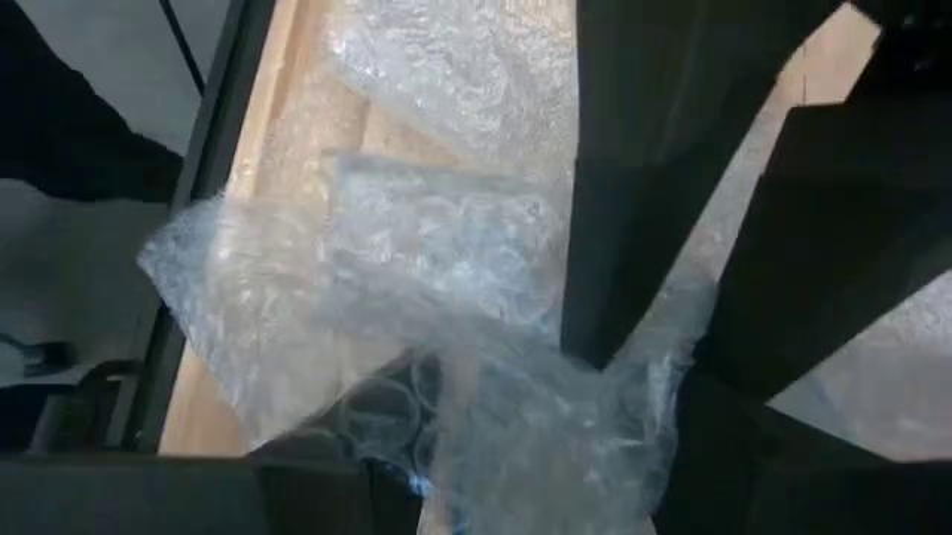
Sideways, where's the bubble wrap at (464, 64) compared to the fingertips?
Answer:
16 millimeters to the left
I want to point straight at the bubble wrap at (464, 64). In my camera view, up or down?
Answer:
up
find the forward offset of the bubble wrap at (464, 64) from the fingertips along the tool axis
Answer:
153 millimeters
